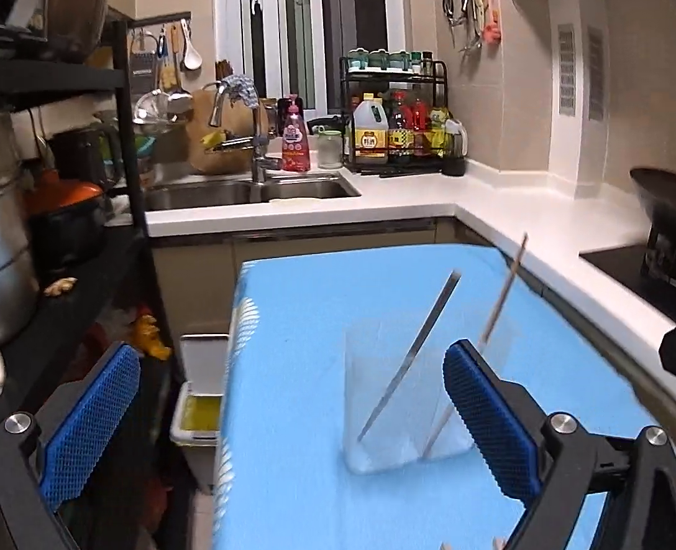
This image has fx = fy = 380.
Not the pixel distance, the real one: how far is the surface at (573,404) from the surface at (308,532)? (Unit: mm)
Approx. 350 millimetres

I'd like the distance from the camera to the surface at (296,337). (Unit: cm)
Approx. 55.8 centimetres

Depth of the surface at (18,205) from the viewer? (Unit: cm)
Approx. 40.3 centimetres

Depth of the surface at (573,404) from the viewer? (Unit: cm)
Approx. 40.4 centimetres

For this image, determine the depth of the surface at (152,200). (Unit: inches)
Approx. 48.0 inches

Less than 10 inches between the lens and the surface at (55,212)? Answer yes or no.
No

